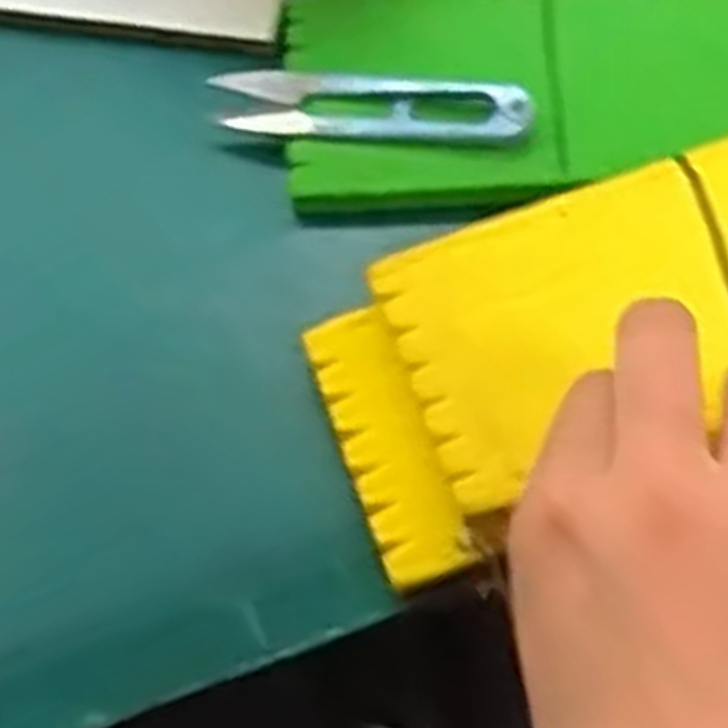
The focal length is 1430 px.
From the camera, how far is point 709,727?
295 mm

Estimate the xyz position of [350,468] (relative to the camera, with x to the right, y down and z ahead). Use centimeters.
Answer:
(-0.4, 2.9, 40.5)

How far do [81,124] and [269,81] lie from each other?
0.063 metres

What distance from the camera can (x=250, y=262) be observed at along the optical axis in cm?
44.7

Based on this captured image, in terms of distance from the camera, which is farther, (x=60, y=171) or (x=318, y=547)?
(x=60, y=171)

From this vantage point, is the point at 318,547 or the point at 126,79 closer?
the point at 318,547

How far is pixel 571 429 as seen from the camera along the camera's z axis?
343 millimetres

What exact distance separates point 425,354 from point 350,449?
0.113ft

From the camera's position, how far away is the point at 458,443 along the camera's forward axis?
0.393 metres

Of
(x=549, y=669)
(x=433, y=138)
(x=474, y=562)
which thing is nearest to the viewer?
(x=549, y=669)

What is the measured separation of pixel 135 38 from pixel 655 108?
17.9cm

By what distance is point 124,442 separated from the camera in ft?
1.410

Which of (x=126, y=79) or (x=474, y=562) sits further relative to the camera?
(x=126, y=79)

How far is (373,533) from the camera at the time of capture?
0.399m

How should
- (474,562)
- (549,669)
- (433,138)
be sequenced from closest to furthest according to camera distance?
(549,669) < (474,562) < (433,138)

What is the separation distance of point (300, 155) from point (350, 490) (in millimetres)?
111

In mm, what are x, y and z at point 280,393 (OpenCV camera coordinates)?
(-25, 9, 433)

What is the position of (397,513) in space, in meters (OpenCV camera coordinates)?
(0.009, 0.041, 0.397)

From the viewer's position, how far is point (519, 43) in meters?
0.476

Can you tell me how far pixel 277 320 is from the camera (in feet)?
1.445

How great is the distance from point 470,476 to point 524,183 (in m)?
0.100

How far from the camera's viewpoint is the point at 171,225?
1.480 feet

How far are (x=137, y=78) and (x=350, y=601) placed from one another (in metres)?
0.187
